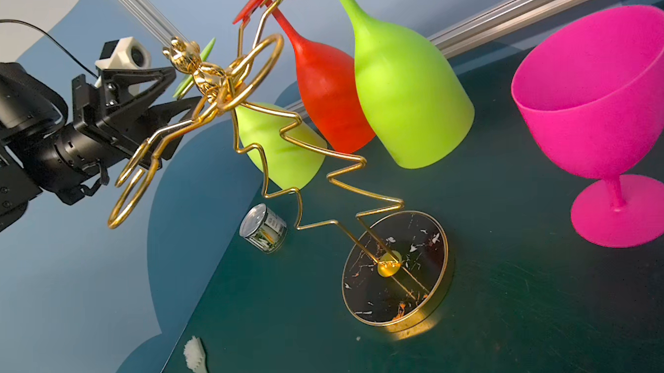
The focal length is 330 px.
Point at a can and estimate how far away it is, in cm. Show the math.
Location: (261, 226)
Endpoints: (246, 215), (283, 240)
Apparent size = sqrt((283 - 246)^2 + (240 - 215)^2) = 45 px
Actual size: about 9.3 cm
Distance from the camera = focal length * actual size / apparent size = 330 * 9.3 / 45 = 68.2 cm
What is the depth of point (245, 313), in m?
0.628
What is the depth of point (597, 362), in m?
0.263
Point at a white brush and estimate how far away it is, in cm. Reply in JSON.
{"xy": [195, 359], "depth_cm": 63.2}
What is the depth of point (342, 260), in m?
0.524
